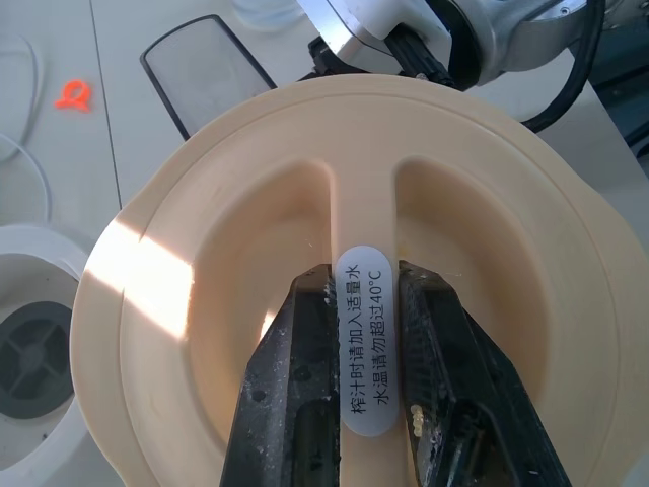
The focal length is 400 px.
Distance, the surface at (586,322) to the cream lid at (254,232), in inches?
3.4 in.
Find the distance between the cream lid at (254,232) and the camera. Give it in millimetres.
117 mm.
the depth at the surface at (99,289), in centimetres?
10.2 cm.
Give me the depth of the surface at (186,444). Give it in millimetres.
89 mm.
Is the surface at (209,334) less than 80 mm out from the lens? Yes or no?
No.
